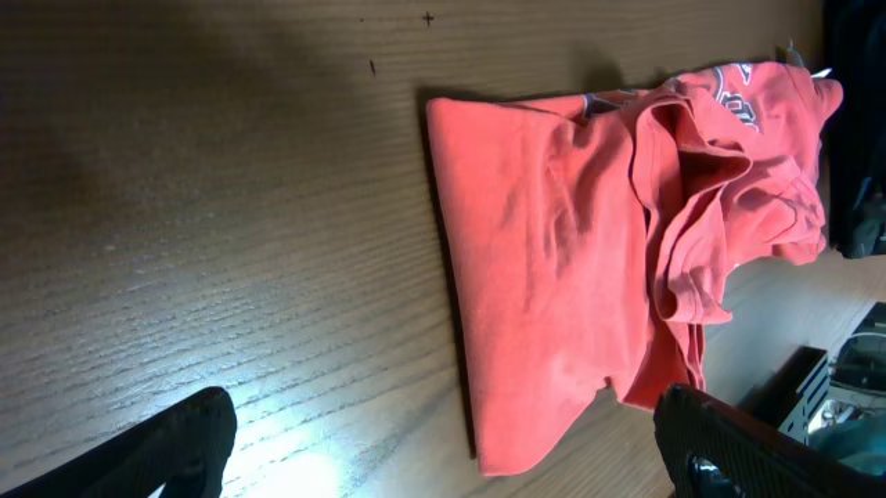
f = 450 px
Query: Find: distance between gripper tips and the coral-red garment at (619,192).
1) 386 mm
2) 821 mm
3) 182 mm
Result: 3)
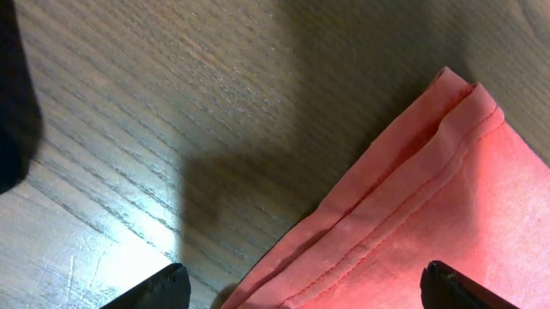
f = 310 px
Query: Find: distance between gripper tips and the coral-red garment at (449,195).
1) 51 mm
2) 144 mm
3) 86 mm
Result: 3)
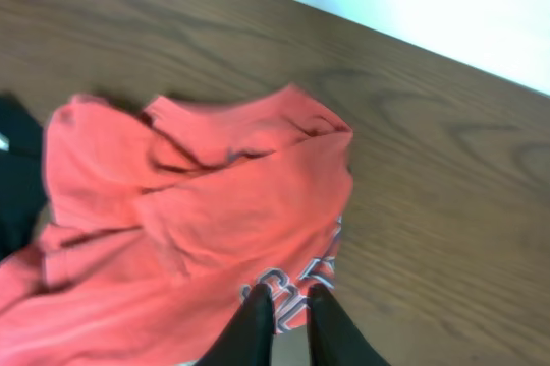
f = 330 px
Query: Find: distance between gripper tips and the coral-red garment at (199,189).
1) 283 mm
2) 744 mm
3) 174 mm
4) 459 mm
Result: 1)
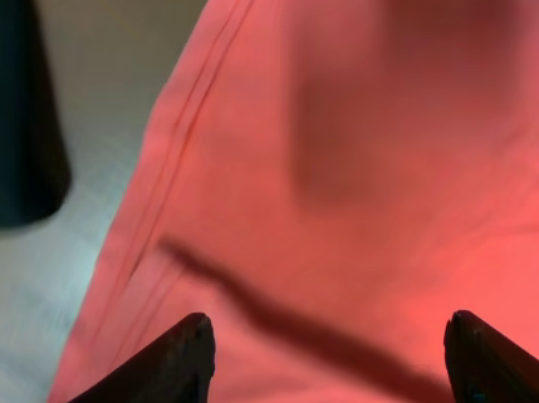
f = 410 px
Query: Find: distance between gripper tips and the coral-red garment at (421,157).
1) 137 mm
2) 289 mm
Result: 1)
